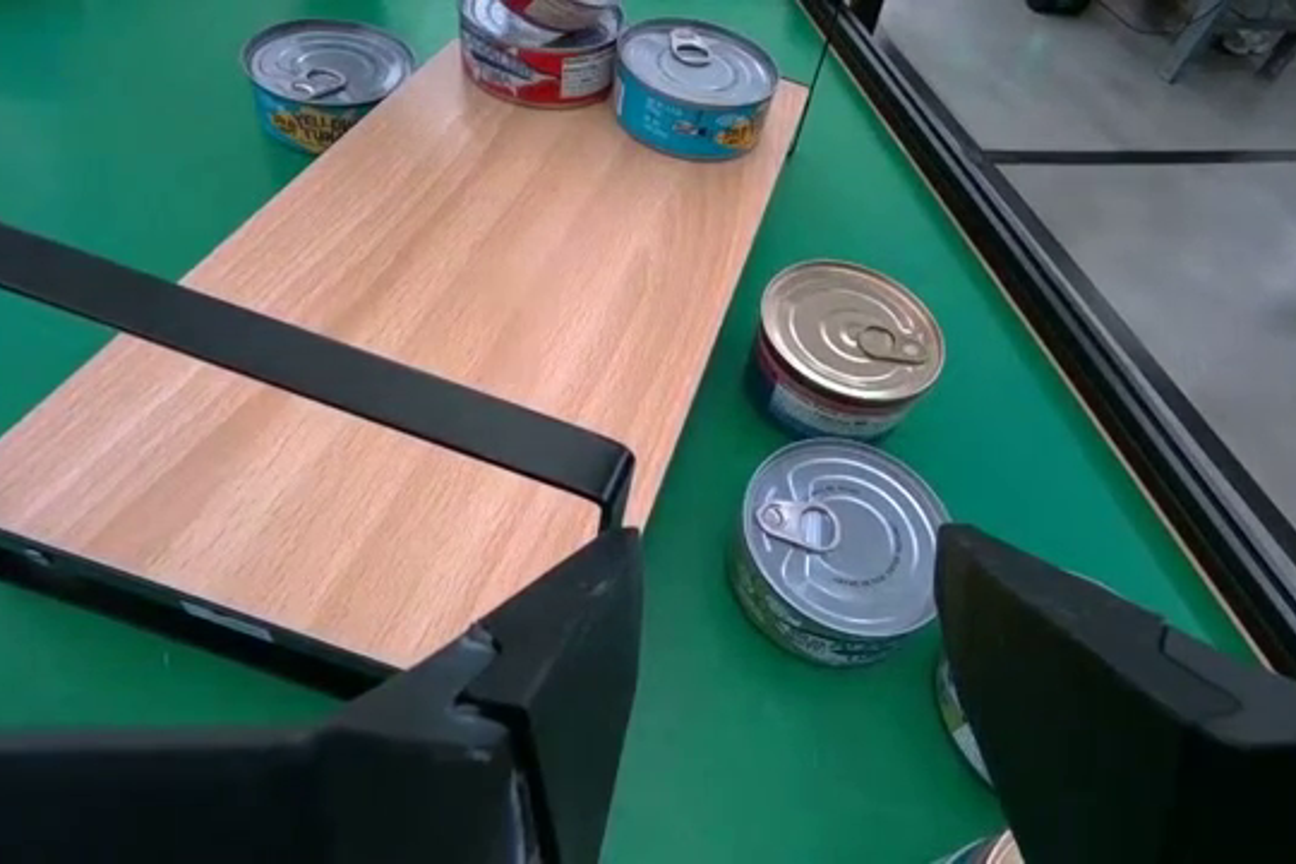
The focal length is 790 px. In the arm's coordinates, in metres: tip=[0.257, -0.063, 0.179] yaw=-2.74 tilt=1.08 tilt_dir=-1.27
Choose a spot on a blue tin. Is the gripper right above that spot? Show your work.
Blue tin: pixel (697, 85)
Going straight down, the gripper lands at: (648, 827)
Error right in the picture ≈ 0.001 m
Error up in the picture ≈ 0.331 m
Picture right, in the arm's axes = (cos(yaw), sin(yaw)) = (cos(-2.74), sin(-2.74)) = (-0.920, -0.391)
Picture up, in the arm's axes = (-sin(yaw), cos(yaw)) = (0.391, -0.920)
Move = error right × picture right + error up × picture up = 0.001 × (-0.920, -0.391) + 0.331 × (0.391, -0.920) = (0.129, -0.305) m
New position = tip + move = (0.257, -0.063) + (0.129, -0.305) = (0.386, -0.368) m
Distance to move = √(0.129² + (-0.305)²) = 0.331 m
Lined up (within 0.02 m)? 0.331 ≥ 0.02, so no
